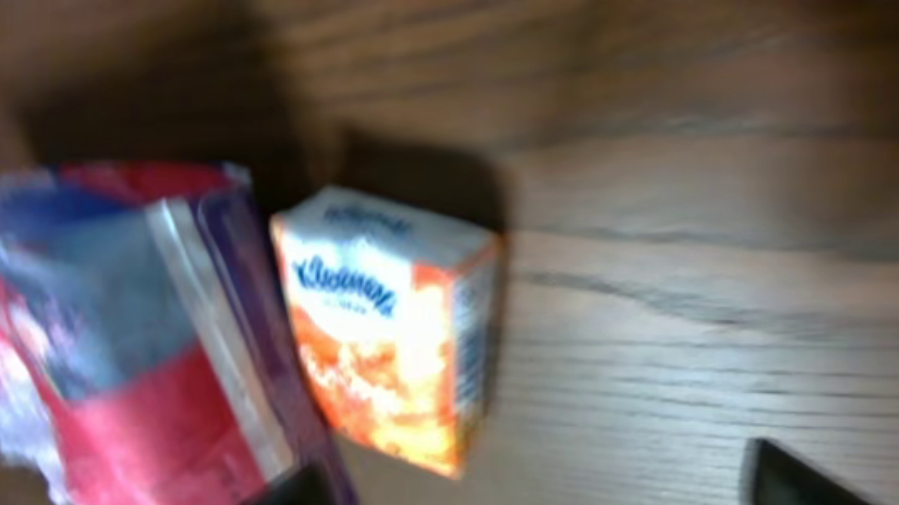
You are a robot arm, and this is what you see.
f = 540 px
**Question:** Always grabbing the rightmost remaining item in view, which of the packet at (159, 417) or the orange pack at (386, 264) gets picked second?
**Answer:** the packet

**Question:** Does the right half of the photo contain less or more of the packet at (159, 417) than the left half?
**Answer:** less

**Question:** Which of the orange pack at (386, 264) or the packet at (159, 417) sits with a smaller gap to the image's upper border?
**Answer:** the orange pack

